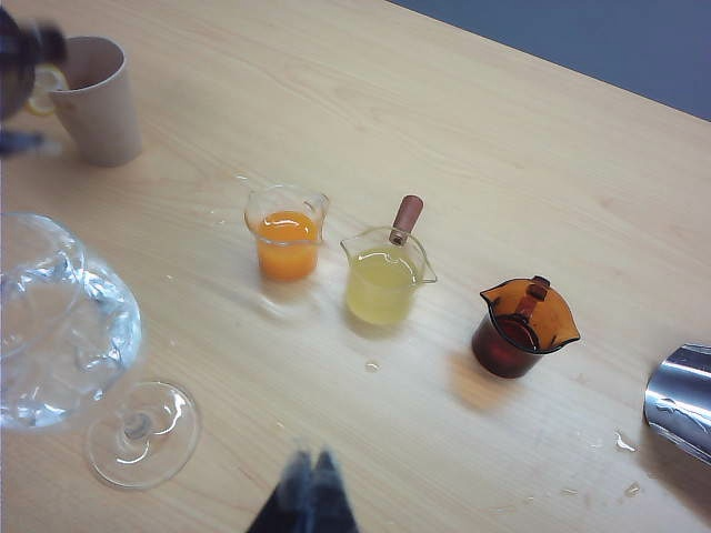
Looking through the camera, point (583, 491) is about 14in away.
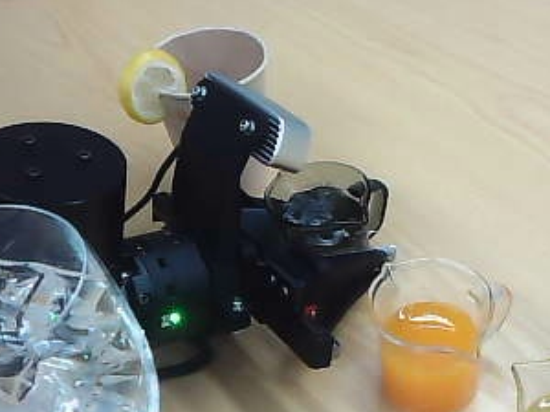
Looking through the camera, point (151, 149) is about 24in away.
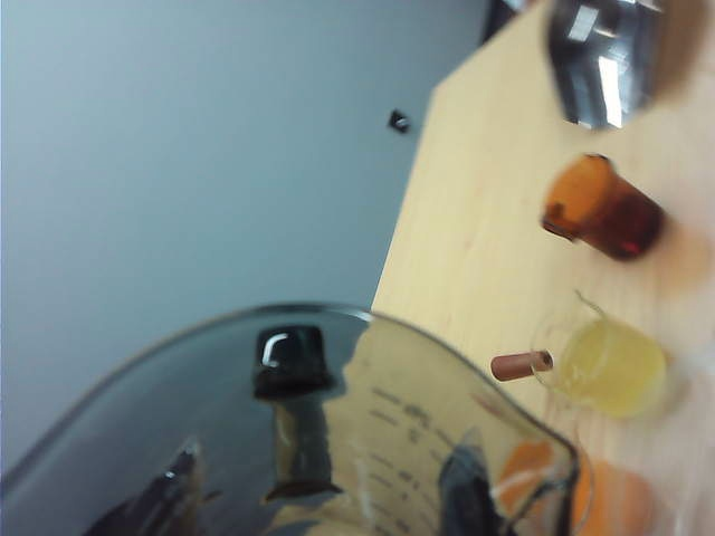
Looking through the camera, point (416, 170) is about 31in away.
